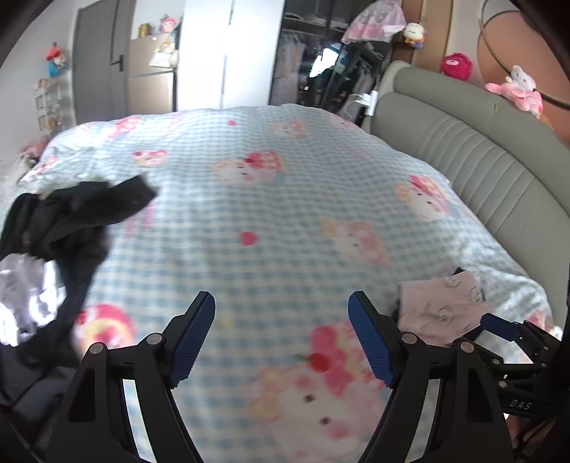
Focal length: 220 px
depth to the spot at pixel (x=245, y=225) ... 40.9 centimetres
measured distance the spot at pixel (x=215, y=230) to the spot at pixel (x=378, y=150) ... 60.9 centimetres
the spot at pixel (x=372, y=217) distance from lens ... 48.5 centimetres
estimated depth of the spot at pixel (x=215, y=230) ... 38.7 centimetres
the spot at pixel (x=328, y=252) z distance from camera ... 39.6 centimetres
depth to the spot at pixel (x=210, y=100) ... 149.8 centimetres
